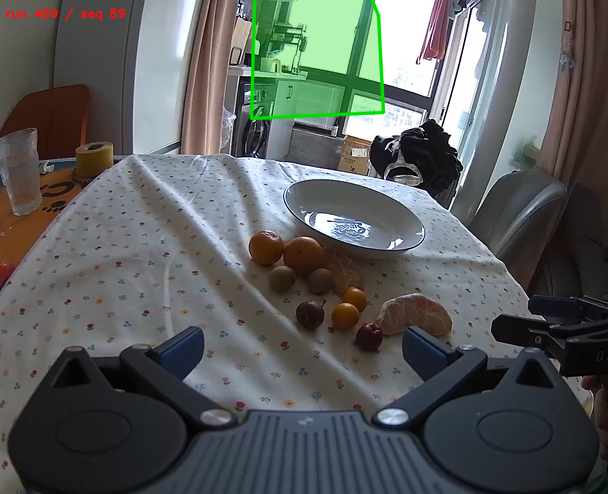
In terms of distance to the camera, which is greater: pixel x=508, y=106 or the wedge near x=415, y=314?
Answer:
Pixel x=508, y=106.
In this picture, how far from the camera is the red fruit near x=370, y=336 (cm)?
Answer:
25.7 cm.
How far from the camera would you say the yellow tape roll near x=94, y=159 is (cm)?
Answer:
45.0 cm.
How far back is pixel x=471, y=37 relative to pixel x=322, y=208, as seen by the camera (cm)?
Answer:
114.3 cm.
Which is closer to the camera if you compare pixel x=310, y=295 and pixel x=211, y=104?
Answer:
Pixel x=310, y=295.
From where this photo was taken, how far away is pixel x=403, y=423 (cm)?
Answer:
5.5 cm.
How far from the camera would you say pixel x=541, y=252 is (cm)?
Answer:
110.3 cm.
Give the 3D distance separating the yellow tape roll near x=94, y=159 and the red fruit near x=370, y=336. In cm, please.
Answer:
55.0 cm.
